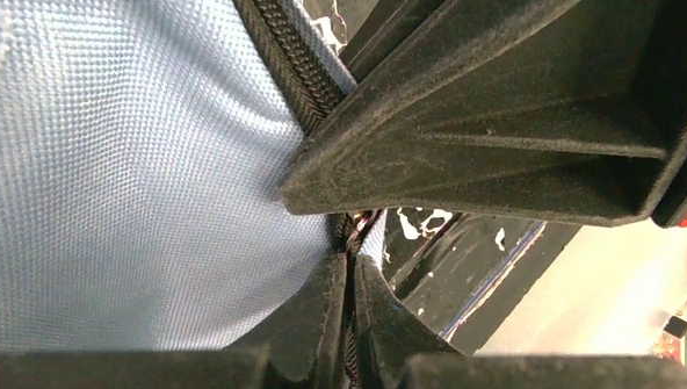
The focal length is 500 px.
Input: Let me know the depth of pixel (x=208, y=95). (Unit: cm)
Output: 10.3
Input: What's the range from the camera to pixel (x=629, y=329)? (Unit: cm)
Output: 65.5
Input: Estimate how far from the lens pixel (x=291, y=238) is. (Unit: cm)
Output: 13.5
